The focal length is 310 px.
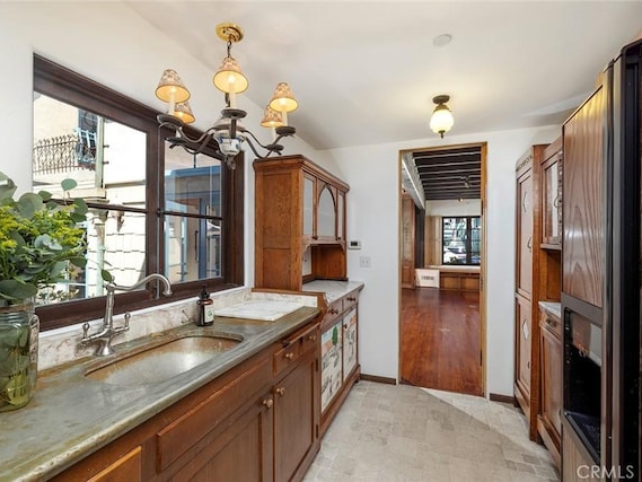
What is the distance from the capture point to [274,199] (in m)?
2.31

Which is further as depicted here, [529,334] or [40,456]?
[529,334]

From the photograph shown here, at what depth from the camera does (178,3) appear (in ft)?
4.50

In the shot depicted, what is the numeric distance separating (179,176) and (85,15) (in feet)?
2.67

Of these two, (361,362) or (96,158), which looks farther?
(361,362)

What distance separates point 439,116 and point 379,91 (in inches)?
17.7

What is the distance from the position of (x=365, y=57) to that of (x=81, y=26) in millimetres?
1315

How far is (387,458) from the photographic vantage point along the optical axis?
198 cm

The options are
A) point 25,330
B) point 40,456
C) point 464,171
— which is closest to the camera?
point 40,456

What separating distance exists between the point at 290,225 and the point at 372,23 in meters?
1.31

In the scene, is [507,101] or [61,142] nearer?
[61,142]

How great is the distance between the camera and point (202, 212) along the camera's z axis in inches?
80.1

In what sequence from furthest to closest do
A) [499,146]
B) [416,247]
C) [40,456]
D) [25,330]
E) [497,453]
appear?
1. [416,247]
2. [499,146]
3. [497,453]
4. [25,330]
5. [40,456]

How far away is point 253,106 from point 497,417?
10.2 feet

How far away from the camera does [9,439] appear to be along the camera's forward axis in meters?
0.66

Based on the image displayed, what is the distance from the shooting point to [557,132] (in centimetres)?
268

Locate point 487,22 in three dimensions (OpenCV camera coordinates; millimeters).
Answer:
(795, -1042, 1458)

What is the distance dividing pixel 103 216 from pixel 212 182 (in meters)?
0.79

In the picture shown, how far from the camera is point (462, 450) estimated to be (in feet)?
6.75

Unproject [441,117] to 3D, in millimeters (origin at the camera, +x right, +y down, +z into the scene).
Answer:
(836, -851, 2121)

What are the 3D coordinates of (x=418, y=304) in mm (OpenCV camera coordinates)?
(2107, 1374, 6652)

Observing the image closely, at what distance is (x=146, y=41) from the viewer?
1493 millimetres

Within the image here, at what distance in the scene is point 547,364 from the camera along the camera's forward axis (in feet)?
6.40
